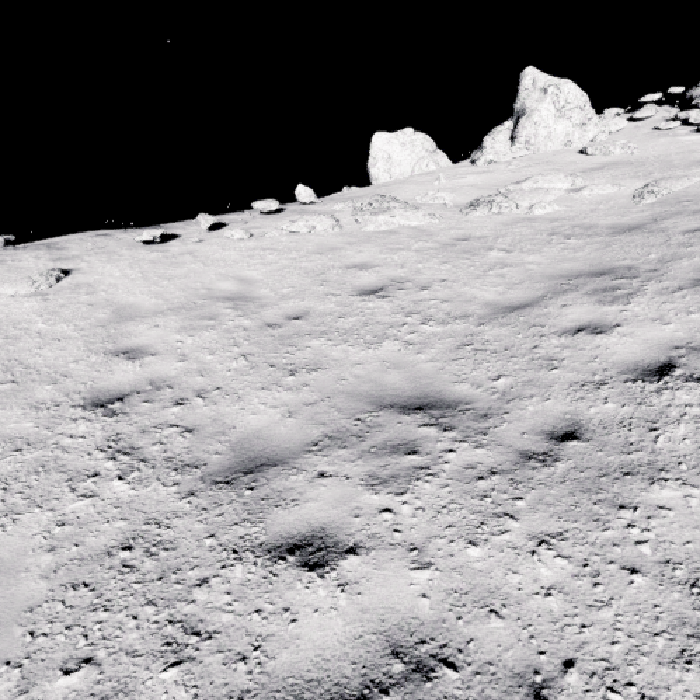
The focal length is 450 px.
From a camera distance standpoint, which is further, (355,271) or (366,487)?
(355,271)

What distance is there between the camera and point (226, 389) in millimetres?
5262

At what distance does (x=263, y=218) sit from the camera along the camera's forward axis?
12.2 meters

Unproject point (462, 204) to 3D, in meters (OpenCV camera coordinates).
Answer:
(2.91, -3.81, 11.55)

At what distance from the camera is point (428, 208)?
11456 millimetres

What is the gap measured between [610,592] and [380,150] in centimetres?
1914

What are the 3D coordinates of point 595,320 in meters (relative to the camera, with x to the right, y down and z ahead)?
(2.99, -0.37, 5.46)

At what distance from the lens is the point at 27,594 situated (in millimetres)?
3112

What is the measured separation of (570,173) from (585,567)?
11742 millimetres

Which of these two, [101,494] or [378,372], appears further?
[378,372]

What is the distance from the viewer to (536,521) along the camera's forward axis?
304 centimetres

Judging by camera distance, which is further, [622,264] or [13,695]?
[622,264]

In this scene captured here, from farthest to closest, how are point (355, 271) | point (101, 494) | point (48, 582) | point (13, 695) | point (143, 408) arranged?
point (355, 271)
point (143, 408)
point (101, 494)
point (48, 582)
point (13, 695)

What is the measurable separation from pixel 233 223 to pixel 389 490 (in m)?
10.2

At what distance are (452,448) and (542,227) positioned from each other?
6931mm

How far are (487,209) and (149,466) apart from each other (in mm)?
9198

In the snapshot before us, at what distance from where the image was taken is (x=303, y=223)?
10386 mm

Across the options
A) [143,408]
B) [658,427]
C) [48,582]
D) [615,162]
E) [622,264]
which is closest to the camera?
[48,582]

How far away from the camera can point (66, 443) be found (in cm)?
455

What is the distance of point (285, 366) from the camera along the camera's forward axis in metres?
5.63

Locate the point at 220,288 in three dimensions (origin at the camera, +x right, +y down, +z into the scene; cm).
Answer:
(-228, -111, 792)

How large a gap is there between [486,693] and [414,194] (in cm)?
1252

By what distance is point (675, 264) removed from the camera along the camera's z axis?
6410 mm
